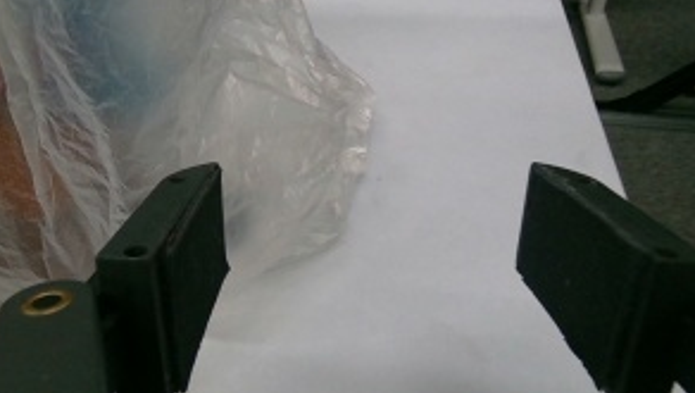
what depth is the surface at <593, 227> at
(Unit: m) Leave out the unit. -> 0.083
Estimate how far from the lens the surface at <608, 253> is. (Unit: m) Leave out the unit. -> 0.079
Depth of the surface at <105, 260> from the viewer in m? Leave out the unit. -> 0.068
Estimate how far from the lens the surface at <408, 203> is. (Unit: m) Leave out the unit. -> 0.223
